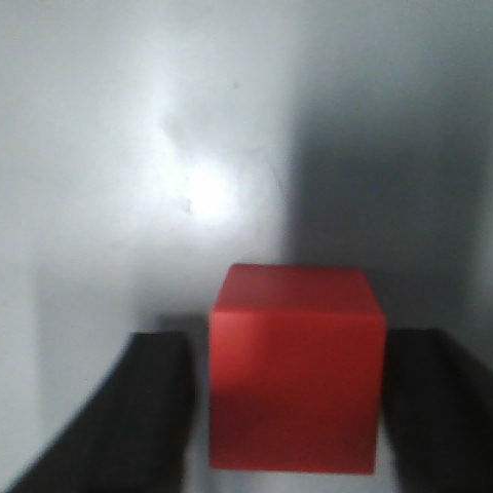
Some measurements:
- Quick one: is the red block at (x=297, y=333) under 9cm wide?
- yes
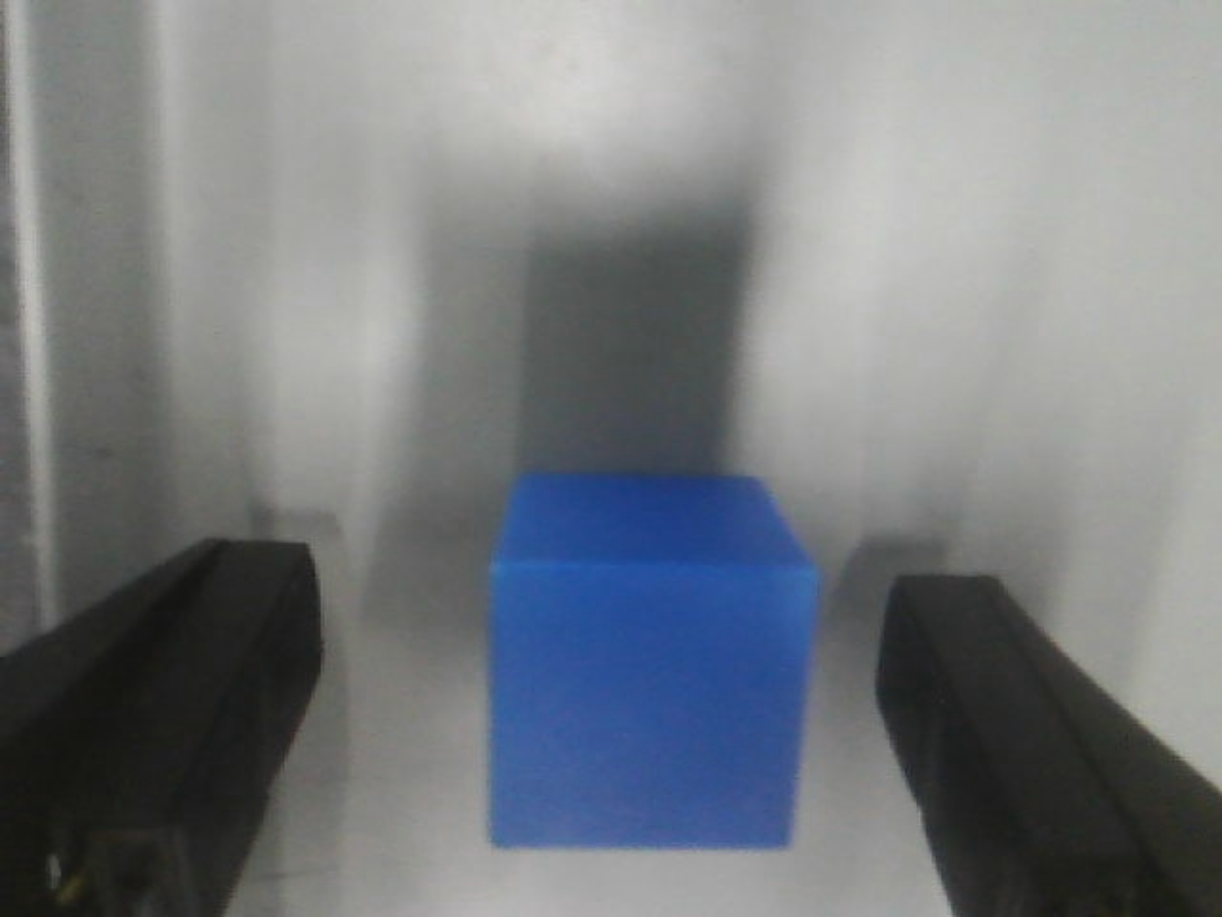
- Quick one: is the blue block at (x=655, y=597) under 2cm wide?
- no
